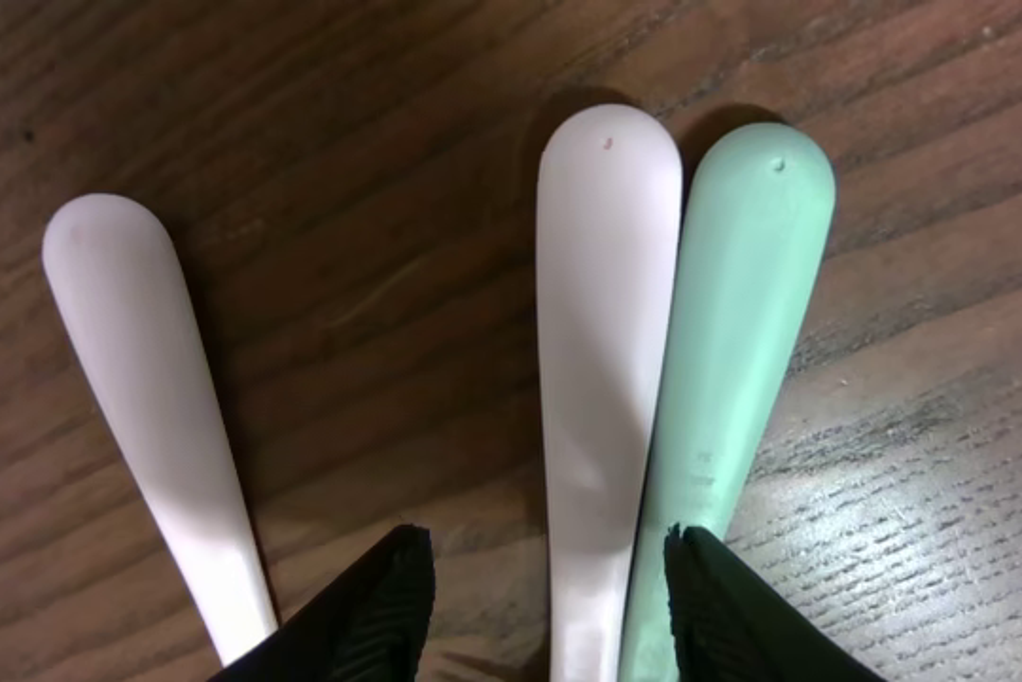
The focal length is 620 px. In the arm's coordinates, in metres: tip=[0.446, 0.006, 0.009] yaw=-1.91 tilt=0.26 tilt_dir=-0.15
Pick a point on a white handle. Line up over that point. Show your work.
White handle: at (110, 262)
Going straight down, the gripper lands at: (540, 508)
Gap right in the image ≈ -0.071 m
Gap up in the image ≈ 0.044 m
Image right, in the arm's axes = (cos(yaw), sin(yaw)) = (cos(-1.91), sin(-1.91)) = (-0.333, -0.943)
Image up, in the arm's axes = (-sin(yaw), cos(yaw)) = (0.943, -0.333)
Move = gap right · image right + gap up · image up = -0.071 · (-0.333, -0.943) + 0.044 · (0.943, -0.333) = (0.065, 0.052) m
New position = tip + move = (0.446, 0.006) + (0.065, 0.052) = (0.511, 0.058) m
Length of the move = √(0.065² + 0.052²) = 0.083 m
Lined up to begin with (within 0.02 m)? 0.083 ≥ 0.02, so no
